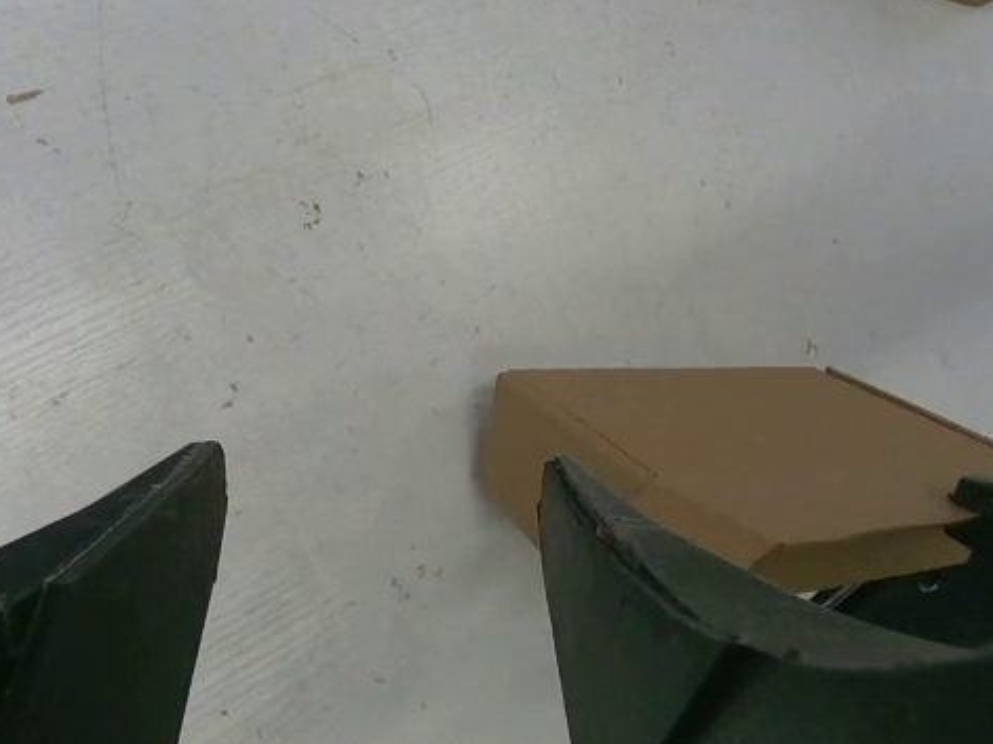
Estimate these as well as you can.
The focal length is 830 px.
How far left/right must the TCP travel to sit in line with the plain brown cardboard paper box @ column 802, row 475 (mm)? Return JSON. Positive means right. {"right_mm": 128}
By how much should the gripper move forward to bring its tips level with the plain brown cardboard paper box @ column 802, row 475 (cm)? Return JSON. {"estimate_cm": 6.0}
